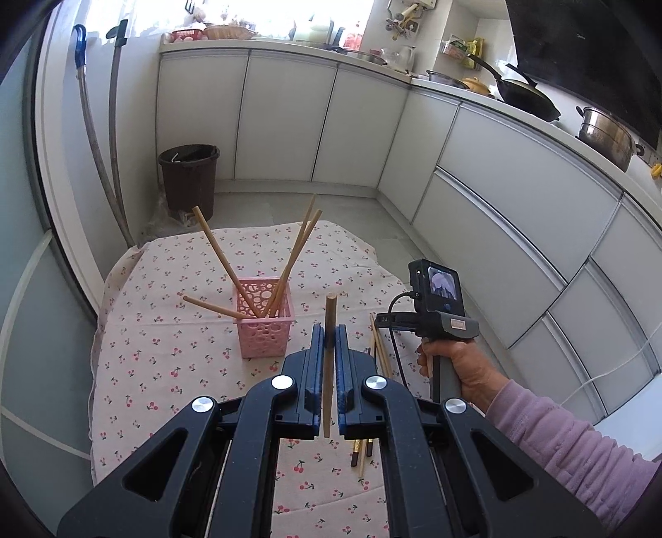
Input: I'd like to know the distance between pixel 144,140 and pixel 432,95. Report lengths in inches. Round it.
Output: 50
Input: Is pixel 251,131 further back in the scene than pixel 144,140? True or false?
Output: true
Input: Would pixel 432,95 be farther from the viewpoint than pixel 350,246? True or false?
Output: true
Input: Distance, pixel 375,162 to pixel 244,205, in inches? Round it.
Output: 29
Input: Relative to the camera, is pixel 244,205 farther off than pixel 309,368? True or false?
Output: true
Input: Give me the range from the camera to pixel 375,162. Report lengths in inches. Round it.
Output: 52
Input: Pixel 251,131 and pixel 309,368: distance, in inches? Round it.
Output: 47
